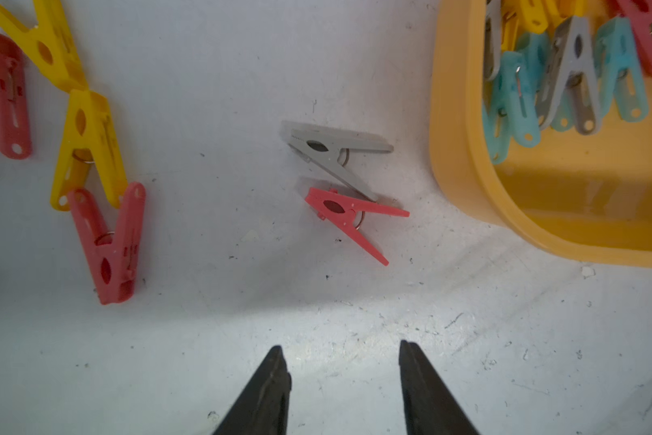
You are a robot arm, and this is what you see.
If you packed items into a bag while scanning the picture left to right, would the yellow clothespin seen at (46, 44) go in after the red clothespin seen at (338, 208)?
=> No
In a mirrored copy of the camera image, which side of the grey clothespin seen at (320, 145) would the yellow clothespin seen at (46, 44) appear on: right or left?
=> Right
To get the shallow yellow plastic tub seen at (609, 196) out of the picture by the longest sideways route, do I slide it right or left?
=> Left
